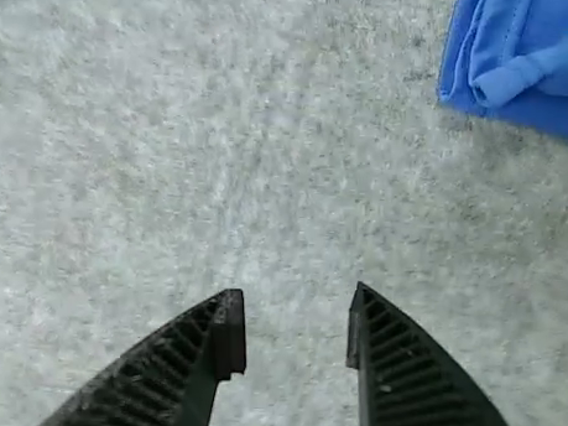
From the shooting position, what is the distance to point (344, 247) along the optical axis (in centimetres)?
22.7

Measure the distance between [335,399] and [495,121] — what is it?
127 mm

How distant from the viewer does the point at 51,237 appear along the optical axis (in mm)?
235

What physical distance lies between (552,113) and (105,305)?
0.624 feet

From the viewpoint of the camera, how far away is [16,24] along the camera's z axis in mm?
231

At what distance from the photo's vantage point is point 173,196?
0.231 meters

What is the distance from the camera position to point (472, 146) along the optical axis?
0.224 m

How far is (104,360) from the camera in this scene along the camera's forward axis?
9.27 inches

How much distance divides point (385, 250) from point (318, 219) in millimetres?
29

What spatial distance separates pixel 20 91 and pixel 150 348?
16.8 cm

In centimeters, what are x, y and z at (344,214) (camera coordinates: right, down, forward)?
(2.4, 0.1, 22.7)

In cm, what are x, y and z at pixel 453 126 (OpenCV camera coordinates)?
(6.6, -3.4, 22.4)

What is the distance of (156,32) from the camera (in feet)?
0.748

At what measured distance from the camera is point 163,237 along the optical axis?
23.2 centimetres

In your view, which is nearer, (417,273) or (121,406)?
(121,406)

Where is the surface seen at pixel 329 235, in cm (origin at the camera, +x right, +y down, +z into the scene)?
(1.8, 0.9, 22.7)

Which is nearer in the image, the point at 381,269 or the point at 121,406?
the point at 121,406

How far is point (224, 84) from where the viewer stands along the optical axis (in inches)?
8.93

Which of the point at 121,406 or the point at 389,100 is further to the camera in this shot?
the point at 389,100

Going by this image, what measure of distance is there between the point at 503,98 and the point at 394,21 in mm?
57

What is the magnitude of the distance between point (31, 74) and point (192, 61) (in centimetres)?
6.8
